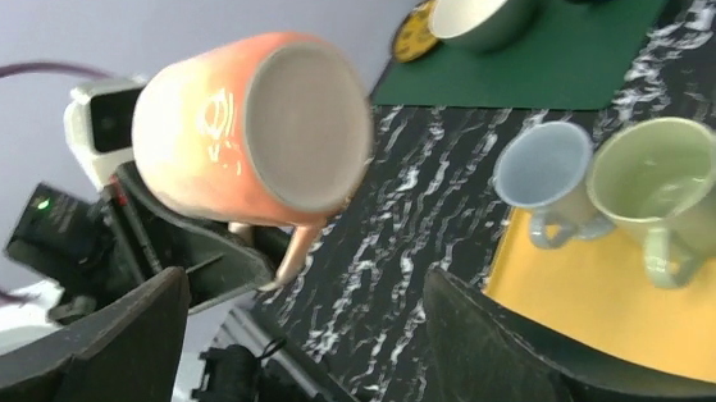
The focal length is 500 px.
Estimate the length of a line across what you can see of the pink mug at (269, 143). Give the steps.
Physical size ≈ 10.0 cm
Edge pixels: (176, 64), (344, 206)
Apparent size = √((344 - 176)² + (206 - 64)²) = 220 px
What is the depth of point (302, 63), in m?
0.203
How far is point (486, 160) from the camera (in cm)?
62.8
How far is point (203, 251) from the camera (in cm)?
28.1
